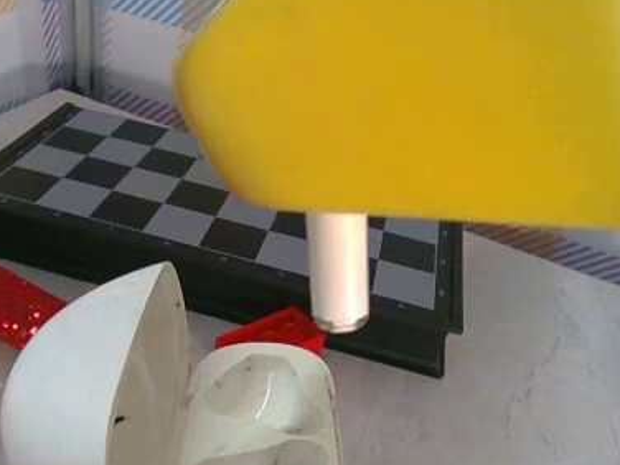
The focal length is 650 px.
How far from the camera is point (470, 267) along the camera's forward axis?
55.1 centimetres

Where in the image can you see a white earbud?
[338,272]

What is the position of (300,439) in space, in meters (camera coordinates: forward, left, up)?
(0.074, 0.001, -0.024)

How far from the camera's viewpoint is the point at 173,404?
77mm

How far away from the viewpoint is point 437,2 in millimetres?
44

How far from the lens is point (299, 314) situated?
41.7 cm

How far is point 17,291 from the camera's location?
366mm

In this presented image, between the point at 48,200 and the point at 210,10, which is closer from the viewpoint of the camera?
the point at 48,200

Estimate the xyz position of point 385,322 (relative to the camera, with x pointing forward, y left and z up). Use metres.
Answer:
(0.411, -0.047, -0.057)

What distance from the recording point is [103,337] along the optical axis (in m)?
0.07

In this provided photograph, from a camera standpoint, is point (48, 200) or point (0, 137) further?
point (0, 137)

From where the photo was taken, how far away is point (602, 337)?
1.656 feet

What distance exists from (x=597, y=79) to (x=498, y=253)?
0.56 meters

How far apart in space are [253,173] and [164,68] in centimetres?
72.1

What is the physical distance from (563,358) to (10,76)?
593 millimetres

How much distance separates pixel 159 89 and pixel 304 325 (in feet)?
1.45

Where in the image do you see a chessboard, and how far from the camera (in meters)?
[231,231], 0.453 meters

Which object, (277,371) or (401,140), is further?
(277,371)

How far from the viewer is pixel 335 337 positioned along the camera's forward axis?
427 millimetres
